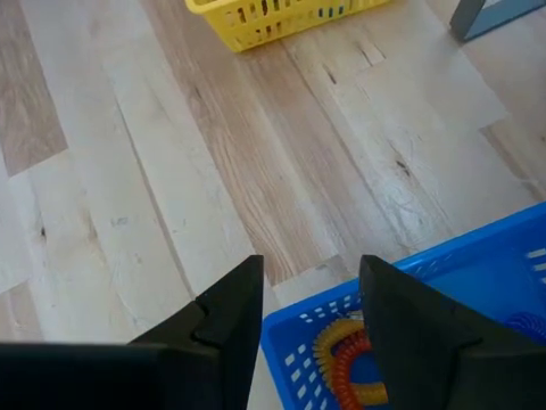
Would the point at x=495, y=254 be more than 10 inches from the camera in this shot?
no
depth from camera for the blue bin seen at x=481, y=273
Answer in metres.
about 0.198 metres
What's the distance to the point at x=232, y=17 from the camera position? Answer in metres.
about 0.214 metres
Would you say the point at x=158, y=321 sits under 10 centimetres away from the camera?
no
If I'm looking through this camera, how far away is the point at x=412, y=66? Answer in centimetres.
about 23.8 centimetres
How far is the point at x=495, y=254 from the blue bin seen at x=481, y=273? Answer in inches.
about 0.5 inches
